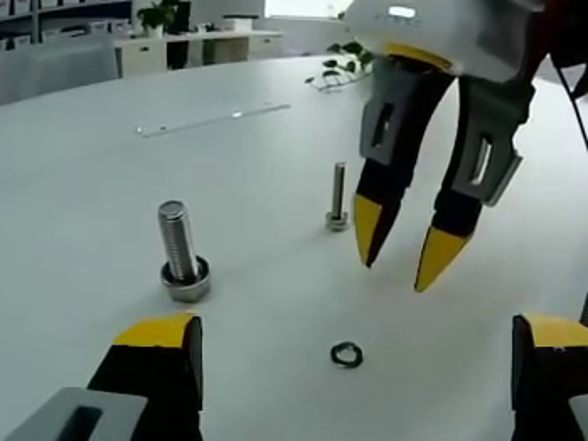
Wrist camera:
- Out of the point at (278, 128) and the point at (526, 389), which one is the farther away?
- the point at (278, 128)
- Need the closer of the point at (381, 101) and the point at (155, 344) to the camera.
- That's the point at (155, 344).
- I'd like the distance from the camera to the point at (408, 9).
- The point at (408, 9) sits about 10.1 cm away.
